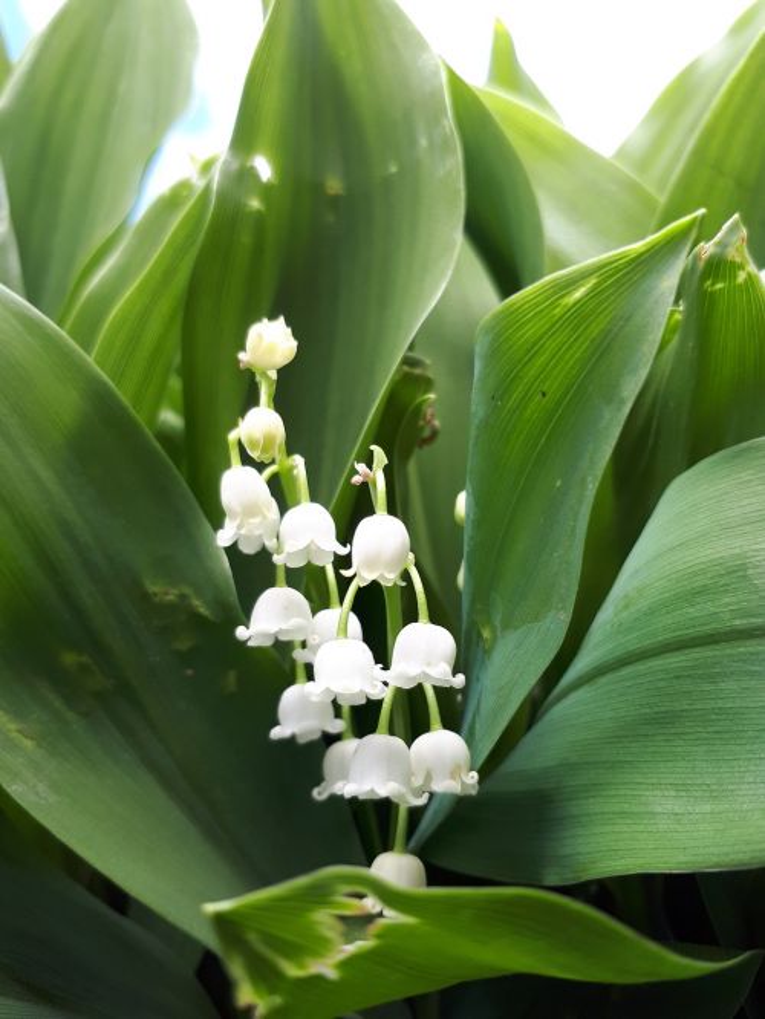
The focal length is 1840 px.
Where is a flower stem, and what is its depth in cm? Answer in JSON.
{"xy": [419, 592], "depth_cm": 18.9}
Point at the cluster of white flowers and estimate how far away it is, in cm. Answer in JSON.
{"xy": [337, 621], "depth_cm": 19.2}
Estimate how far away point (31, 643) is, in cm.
18.7
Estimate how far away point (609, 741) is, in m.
0.18
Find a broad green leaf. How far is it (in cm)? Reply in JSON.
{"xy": [548, 456], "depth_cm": 19.5}
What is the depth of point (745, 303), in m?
0.20
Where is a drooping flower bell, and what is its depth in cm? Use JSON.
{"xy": [247, 511], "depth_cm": 18.9}
